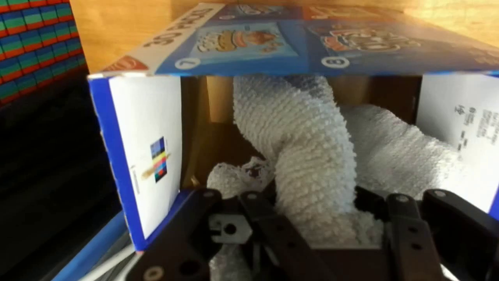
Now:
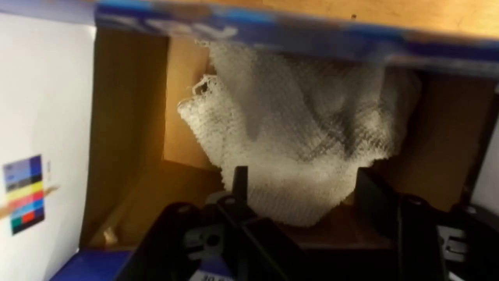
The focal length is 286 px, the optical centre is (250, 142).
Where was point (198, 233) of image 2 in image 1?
on the gripper
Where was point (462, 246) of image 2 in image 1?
on the gripper
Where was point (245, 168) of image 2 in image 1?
on the gripper
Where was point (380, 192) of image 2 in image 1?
on the gripper
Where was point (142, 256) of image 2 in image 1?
on the gripper
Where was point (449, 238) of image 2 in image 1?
on the gripper
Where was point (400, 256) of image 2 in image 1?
on the gripper
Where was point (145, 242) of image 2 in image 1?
on the gripper
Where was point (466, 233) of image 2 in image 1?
on the gripper
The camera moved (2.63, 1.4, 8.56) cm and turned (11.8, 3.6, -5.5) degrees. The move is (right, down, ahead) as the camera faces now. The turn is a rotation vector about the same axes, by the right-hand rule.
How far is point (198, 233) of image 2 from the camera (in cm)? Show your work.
Match in image 1: it moves with the camera, so can't triangulate
Depth by eye ~ 11.1 cm
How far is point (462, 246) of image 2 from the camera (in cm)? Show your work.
Match in image 1: it moves with the camera, so can't triangulate
Depth by eye ~ 11.3 cm
